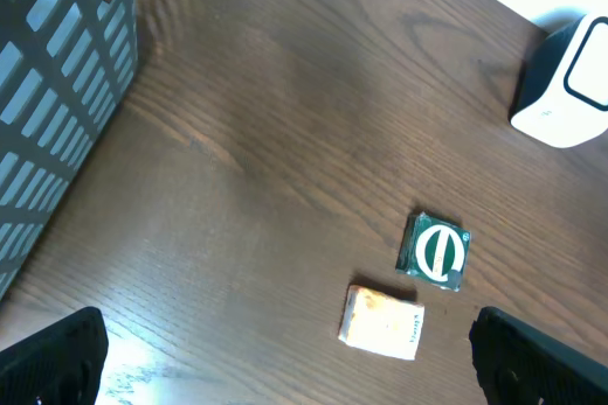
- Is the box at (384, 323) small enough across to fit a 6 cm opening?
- No
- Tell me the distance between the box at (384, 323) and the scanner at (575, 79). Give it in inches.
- About 12.9 in
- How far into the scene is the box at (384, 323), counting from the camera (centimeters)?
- About 35.0 cm
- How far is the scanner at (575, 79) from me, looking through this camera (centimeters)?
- About 39.7 cm
